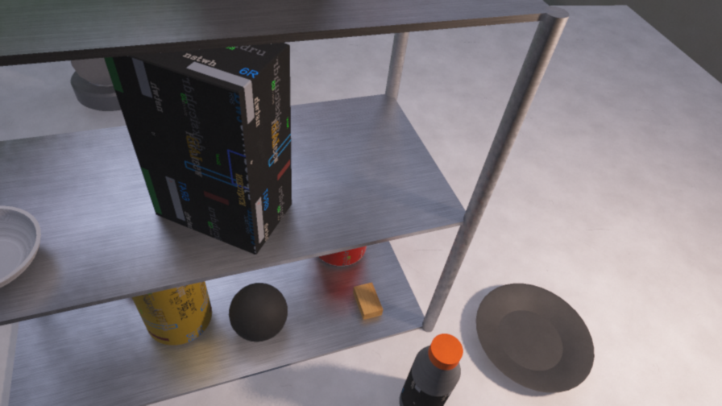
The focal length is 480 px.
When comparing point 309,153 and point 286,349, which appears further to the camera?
point 286,349

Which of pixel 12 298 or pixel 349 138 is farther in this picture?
pixel 349 138

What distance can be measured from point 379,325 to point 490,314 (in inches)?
5.62

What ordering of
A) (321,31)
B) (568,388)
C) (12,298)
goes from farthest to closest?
(568,388) > (12,298) > (321,31)

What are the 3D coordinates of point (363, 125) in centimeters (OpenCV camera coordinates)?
(0.3, -8.6, 53.4)

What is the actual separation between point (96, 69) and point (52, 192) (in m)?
0.43

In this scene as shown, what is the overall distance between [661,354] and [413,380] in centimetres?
35.8

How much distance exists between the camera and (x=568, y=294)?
2.168 feet

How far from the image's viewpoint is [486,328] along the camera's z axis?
59.8cm

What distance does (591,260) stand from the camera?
70.5cm

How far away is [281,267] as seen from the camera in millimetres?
639

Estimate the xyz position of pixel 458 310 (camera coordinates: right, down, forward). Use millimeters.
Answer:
(126, 140, 627)

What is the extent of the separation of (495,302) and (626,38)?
0.93 m

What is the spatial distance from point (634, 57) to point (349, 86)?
0.71 meters

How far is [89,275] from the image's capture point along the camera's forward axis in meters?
0.38

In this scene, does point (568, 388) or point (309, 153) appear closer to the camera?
point (309, 153)

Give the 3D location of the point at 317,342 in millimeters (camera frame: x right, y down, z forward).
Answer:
(-51, 166, 572)

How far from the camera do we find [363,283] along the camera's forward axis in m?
0.63

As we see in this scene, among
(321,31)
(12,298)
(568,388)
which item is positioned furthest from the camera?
(568,388)

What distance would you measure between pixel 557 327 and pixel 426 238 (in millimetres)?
208

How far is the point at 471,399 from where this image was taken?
21.65 inches

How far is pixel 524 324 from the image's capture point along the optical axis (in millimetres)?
618

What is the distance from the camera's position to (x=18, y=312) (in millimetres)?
349
